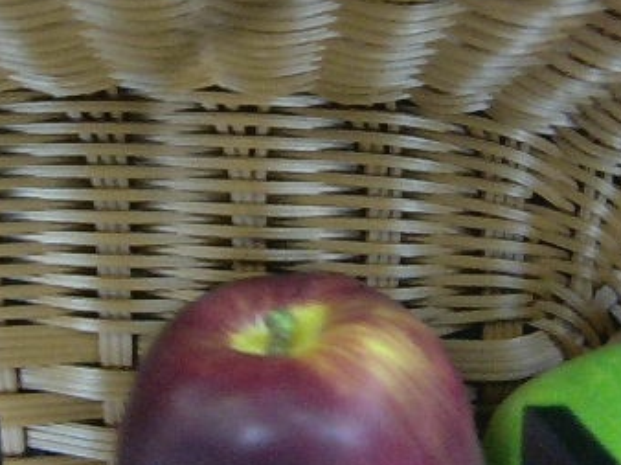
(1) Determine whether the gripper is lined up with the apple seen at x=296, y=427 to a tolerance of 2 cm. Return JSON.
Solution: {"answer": true}
